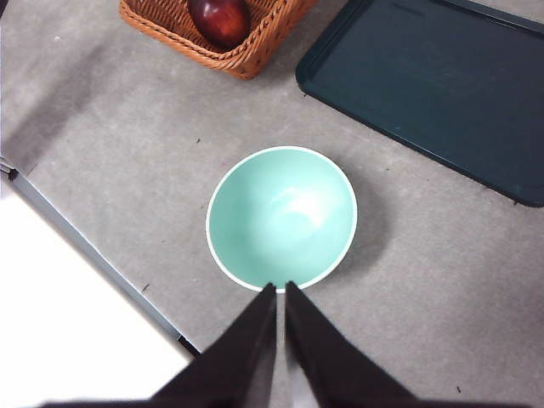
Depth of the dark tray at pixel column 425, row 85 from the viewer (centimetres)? 36.1
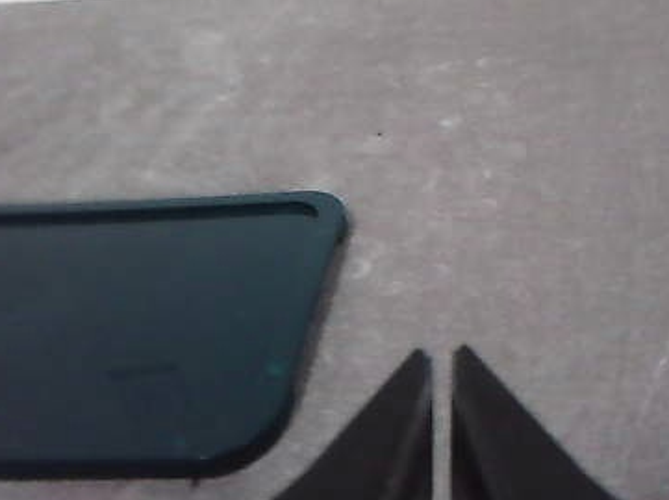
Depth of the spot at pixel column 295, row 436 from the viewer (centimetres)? 29.5
